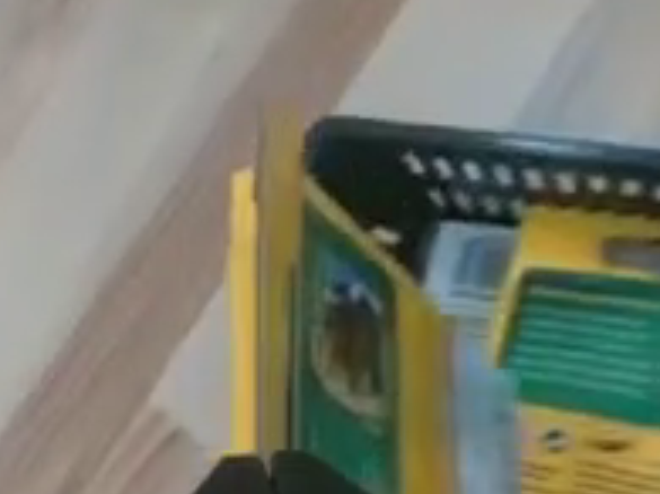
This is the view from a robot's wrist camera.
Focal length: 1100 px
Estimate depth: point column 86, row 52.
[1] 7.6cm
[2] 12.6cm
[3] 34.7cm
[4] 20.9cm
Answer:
[3]
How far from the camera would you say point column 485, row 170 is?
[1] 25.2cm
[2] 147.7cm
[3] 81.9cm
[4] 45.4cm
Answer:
[1]
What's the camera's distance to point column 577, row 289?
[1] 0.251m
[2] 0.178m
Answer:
[1]
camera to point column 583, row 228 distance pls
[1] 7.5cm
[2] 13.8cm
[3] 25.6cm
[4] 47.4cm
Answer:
[3]
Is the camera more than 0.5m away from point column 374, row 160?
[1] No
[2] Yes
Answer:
[1]
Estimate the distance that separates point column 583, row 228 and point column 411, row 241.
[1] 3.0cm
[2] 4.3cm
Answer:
[2]
